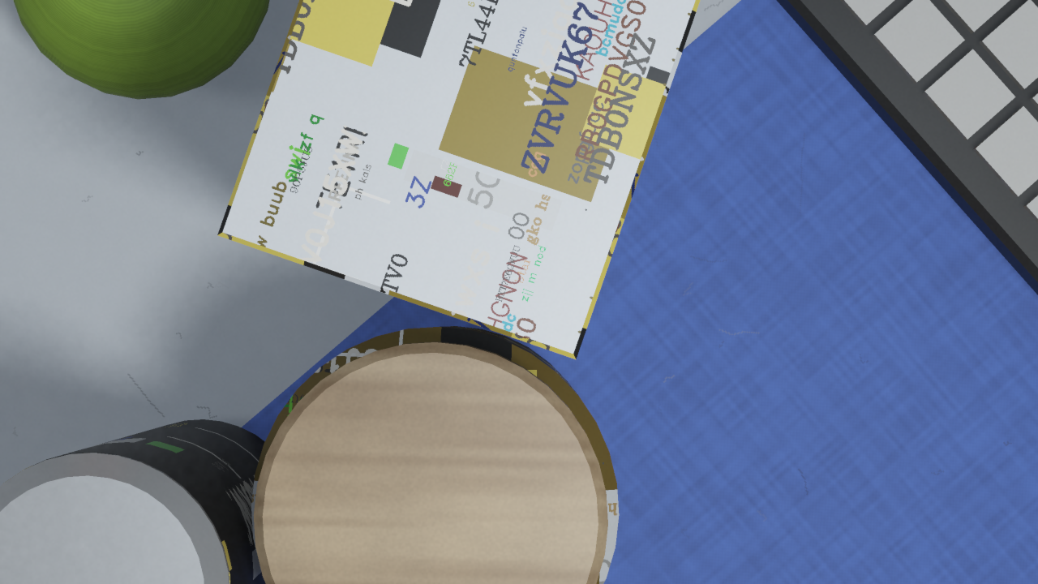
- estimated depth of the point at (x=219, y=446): 43.4 cm.
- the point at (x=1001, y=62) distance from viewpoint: 47.7 cm.
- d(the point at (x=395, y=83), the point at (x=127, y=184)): 18.6 cm.
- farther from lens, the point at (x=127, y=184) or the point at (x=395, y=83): The point at (x=127, y=184).
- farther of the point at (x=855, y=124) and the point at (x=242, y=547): The point at (x=855, y=124).
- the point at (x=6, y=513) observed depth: 35.8 cm.
